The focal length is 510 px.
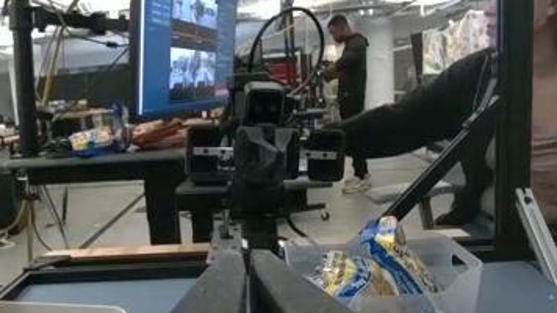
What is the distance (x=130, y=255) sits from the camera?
2.649 feet

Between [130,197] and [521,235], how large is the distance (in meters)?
4.28

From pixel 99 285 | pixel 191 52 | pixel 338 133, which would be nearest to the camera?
pixel 338 133

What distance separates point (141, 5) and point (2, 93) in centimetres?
440.3

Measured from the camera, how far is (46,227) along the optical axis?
391.9cm

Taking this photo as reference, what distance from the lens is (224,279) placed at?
0.09 meters

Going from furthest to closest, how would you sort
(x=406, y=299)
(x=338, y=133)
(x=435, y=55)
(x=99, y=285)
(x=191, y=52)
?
(x=435, y=55), (x=191, y=52), (x=99, y=285), (x=338, y=133), (x=406, y=299)

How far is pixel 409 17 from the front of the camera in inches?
201.98

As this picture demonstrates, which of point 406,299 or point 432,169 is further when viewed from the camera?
point 432,169

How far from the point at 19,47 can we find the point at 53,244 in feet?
9.04

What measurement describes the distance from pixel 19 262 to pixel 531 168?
3.45 meters

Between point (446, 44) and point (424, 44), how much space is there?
0.698 feet

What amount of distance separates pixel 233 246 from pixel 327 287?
0.28m

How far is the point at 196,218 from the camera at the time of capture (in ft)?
3.90

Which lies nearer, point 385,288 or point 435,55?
point 385,288

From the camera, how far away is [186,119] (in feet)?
4.41

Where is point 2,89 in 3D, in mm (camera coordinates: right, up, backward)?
(-2705, 661, -4644)

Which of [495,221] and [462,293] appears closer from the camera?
[462,293]

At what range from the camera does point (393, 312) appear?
53.1 centimetres

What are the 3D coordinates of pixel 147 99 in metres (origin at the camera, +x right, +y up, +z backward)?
(-0.280, 0.122, -1.058)

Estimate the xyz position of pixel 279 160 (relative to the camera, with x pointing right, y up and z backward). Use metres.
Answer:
(-0.002, -0.005, -0.543)

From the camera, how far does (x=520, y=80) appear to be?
75.0 centimetres

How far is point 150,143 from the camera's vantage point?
118.2 cm
